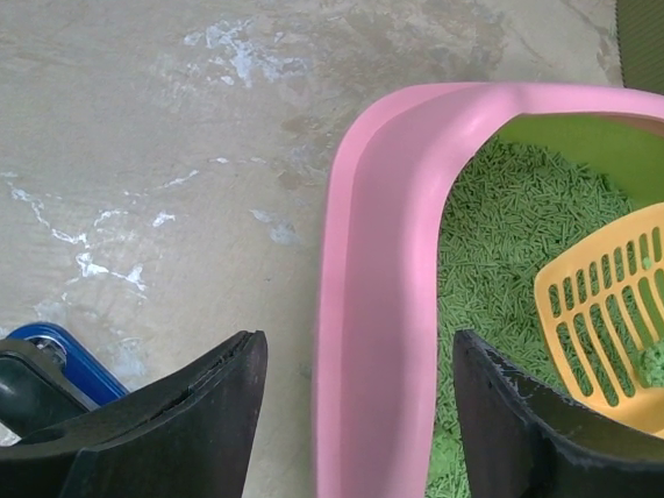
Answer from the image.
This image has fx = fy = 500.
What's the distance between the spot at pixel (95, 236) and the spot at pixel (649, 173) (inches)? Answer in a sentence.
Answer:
Measured point to point, the spot at pixel (95, 236) and the spot at pixel (649, 173) are 14.5in apart.
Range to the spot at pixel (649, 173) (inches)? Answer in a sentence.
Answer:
The spot at pixel (649, 173) has a depth from the camera of 13.2in.
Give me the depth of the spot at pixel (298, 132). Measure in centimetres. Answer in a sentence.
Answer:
The range from the camera to the spot at pixel (298, 132) is 33.8cm.
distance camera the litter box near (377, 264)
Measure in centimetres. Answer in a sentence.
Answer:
The distance from the camera to the litter box near (377, 264) is 22.1cm.
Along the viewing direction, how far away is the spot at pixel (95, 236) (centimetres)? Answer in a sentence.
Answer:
The camera is separated from the spot at pixel (95, 236) by 30.8cm.
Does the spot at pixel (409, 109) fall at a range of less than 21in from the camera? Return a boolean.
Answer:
true
